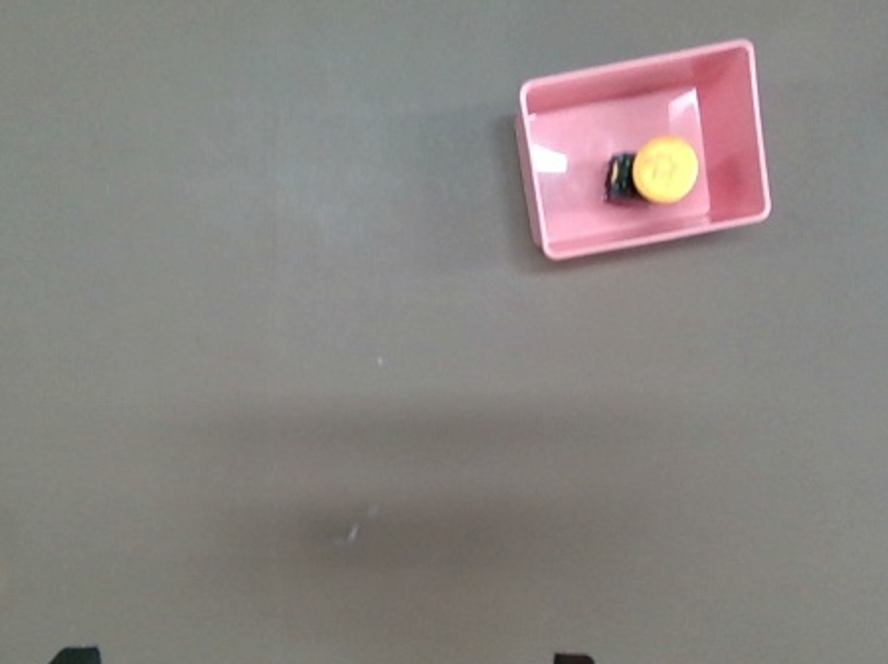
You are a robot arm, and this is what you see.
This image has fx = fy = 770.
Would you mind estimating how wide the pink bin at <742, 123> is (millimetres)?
Maybe 148 millimetres.
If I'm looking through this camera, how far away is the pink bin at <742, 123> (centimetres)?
It's about 48.3 centimetres away.
